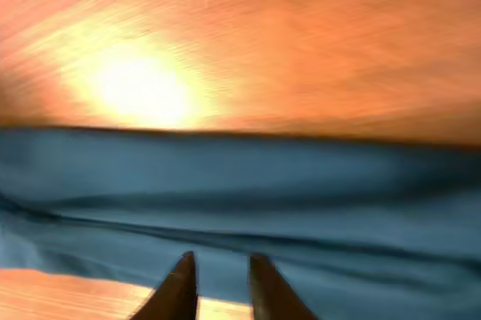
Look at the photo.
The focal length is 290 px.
<question>Is the cloth at (381, 221) positioned to the left or right of the gripper in this frame? Format: JSON</question>
<answer>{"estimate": "right"}</answer>
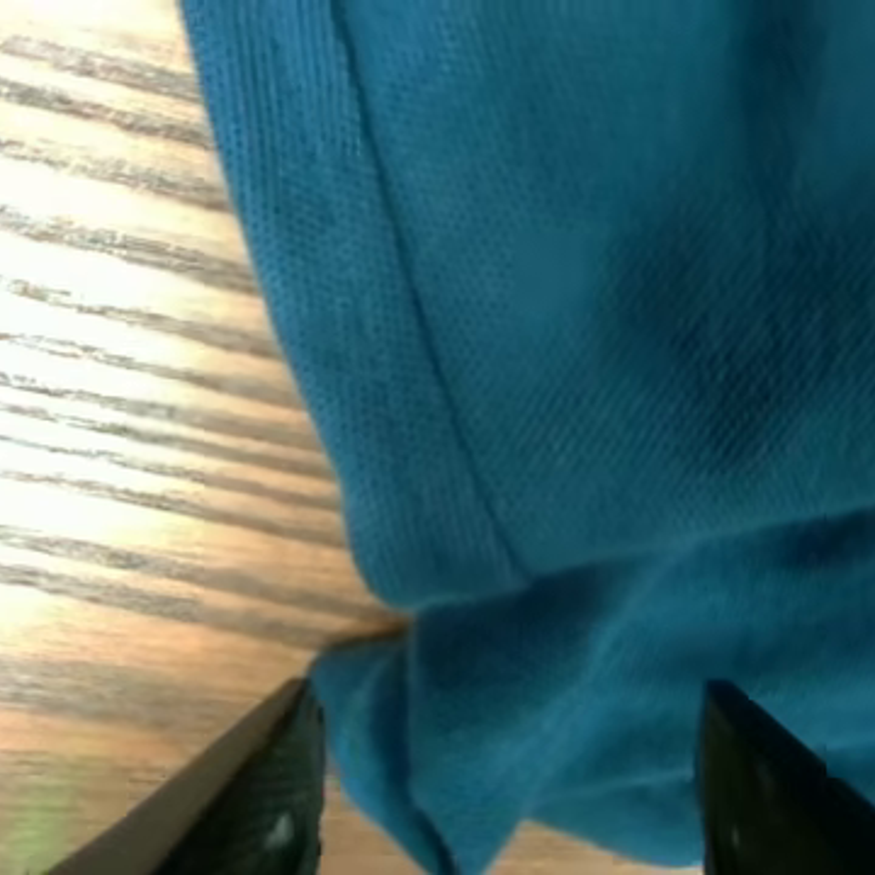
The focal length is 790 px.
<question>Is the cloth at (776, 290) positioned to the left or right of the gripper in this frame? Format: JSON</question>
<answer>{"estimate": "right"}</answer>
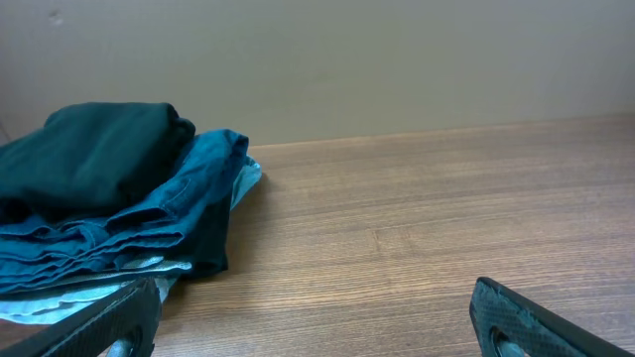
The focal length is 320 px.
<question>Is the cloth at (82, 168) positioned to the left or right of the gripper in this frame? Format: JSON</question>
<answer>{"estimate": "left"}</answer>
